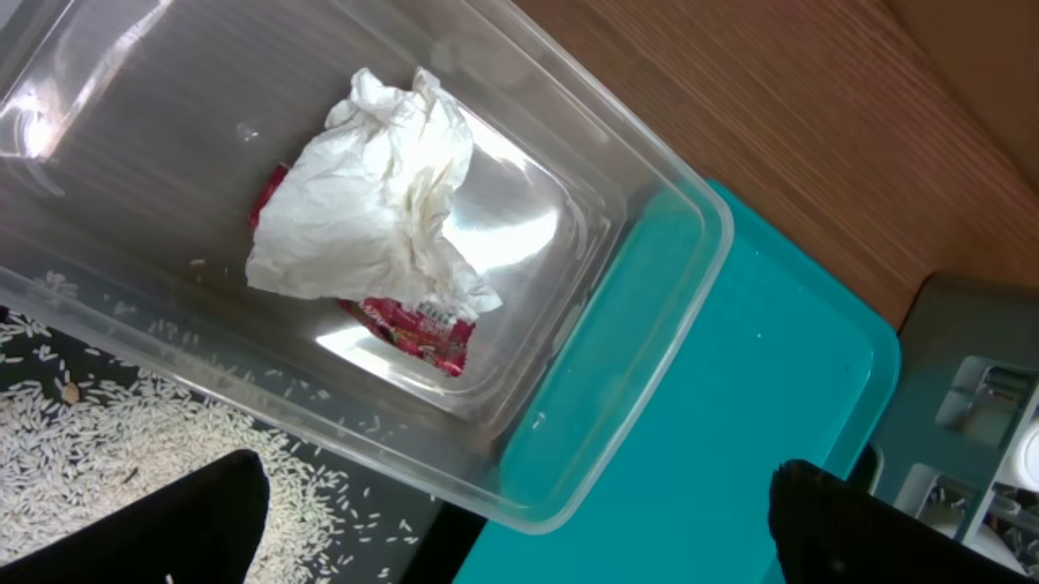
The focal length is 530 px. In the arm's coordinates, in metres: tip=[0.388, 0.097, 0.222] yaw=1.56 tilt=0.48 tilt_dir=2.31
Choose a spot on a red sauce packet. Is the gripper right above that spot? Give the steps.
Red sauce packet: at (431, 334)
Spot straight below the gripper: (391, 312)
Offset right in the picture ≈ 0.020 m
Offset up in the picture ≈ -0.014 m
Picture right, in the arm's axes = (cos(yaw), sin(yaw)) = (cos(1.56), sin(1.56)) = (0.011, 1.000)
Picture up, in the arm's axes = (-sin(yaw), cos(yaw)) = (-1.000, 0.011)
Move = offset right × picture right + offset up × picture up = 0.020 × (0.011, 1.000) + (-0.014) × (-1.000, 0.011) = (0.014, 0.020) m
Goal = tip + move = (0.388, 0.097) + (0.014, 0.020) = (0.402, 0.117) m
Length of the move = √(0.014² + 0.020²) = 0.024 m
Lined up (within 0.02 m)? 0.024 ≥ 0.02, so no
